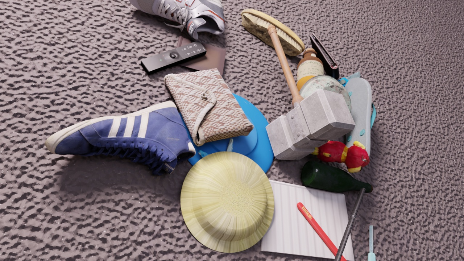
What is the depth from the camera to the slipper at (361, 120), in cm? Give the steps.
Edge pixels: (367, 80), (368, 155)
Real span parallel to the image plane ≈ 18.6 cm
Apparent span = sqrt((368 - 367)^2 + (155 - 80)^2) = 75 px
Focal length ≈ 330 px
Depth = focal length * real span / apparent span = 330 * 18.6 / 75 = 81.8 cm
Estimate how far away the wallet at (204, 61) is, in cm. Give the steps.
Edge pixels: (176, 46), (225, 60)
Real span parallel to the image plane ≈ 11.6 cm
Apparent span = sqrt((225 - 176)^2 + (60 - 46)^2) = 51 px
Depth = focal length * real span / apparent span = 330 * 11.6 / 51 = 75.1 cm
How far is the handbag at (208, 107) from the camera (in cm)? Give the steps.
Edge pixels: (165, 76), (252, 129)
Real span parallel to the image plane ≈ 20.5 cm
Apparent span = sqrt((252 - 165)^2 + (129 - 76)^2) = 102 px
Depth = focal length * real span / apparent span = 330 * 20.5 / 102 = 66.3 cm
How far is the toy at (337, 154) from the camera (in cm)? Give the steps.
Edge pixels: (322, 145), (368, 163)
Real span parallel to the image plane ≈ 11.0 cm
Apparent span = sqrt((368 - 322)^2 + (163 - 145)^2) = 49 px
Depth = focal length * real span / apparent span = 330 * 11.0 / 49 = 74.1 cm
